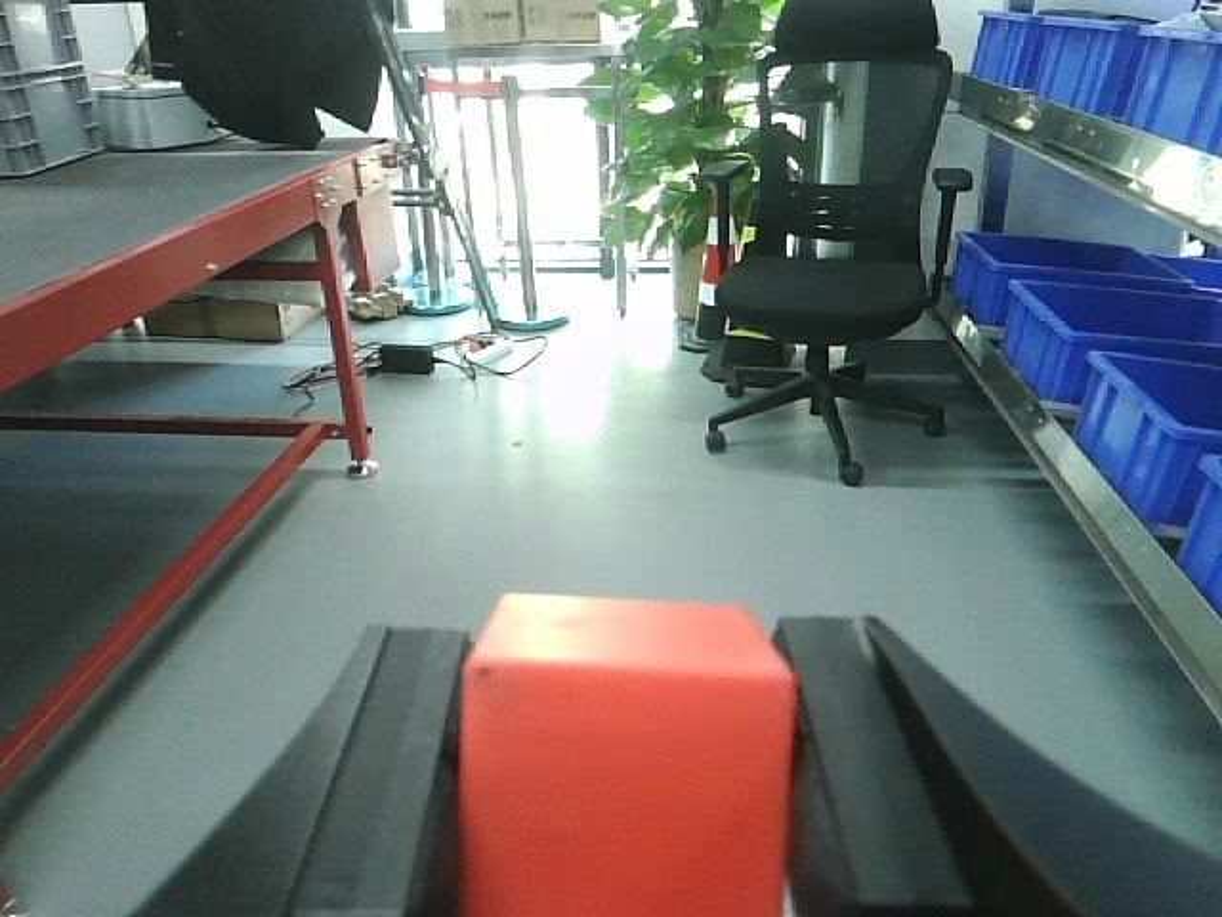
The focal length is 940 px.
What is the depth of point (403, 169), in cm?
265.4
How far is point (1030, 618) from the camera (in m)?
1.763
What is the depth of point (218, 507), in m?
2.262
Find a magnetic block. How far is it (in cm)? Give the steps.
Position in the image: (625, 744)
Edges: (461, 755), (791, 755)
Apparent size = 791 - 461 = 330 px
Actual size ≈ 3.1 cm
Depth = focal length · actual size / apparent size = 940 · 3.1 / 330 = 8.8 cm
